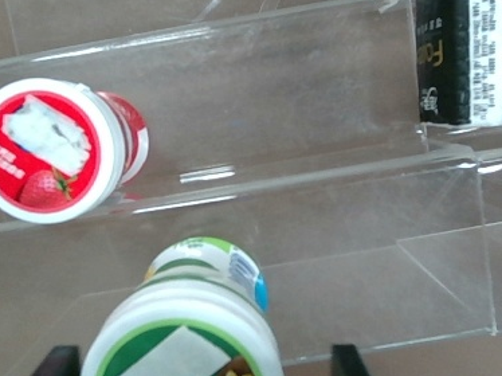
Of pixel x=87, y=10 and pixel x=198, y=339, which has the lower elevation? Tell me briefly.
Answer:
It's pixel x=87, y=10.
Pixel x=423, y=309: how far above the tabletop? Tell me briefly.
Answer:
It's 15 cm up.
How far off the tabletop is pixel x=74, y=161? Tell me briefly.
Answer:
Its height is 17 cm.
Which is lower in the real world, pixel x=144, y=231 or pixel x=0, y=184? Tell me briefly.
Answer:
Pixel x=144, y=231 is lower.
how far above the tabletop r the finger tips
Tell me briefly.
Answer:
The tips are 21 cm up.
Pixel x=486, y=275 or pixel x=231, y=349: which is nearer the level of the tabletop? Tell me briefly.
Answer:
It's pixel x=486, y=275.
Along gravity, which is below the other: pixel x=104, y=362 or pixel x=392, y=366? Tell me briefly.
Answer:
Pixel x=392, y=366 is lower.
